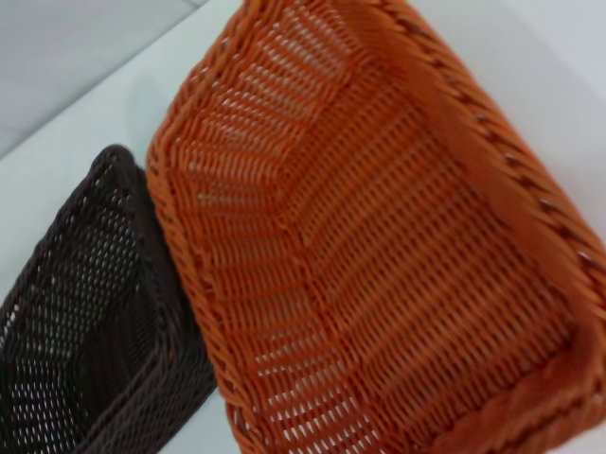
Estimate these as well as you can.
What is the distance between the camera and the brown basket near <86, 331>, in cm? Its depth is about 57.6 cm.
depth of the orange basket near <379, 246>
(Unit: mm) It's about 376 mm away.
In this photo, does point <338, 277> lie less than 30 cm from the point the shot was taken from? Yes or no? no
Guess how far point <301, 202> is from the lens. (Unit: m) I'd estimate 0.429 m.
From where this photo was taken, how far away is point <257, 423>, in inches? I'd estimate 12.7 in.
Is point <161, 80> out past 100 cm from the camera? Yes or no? no
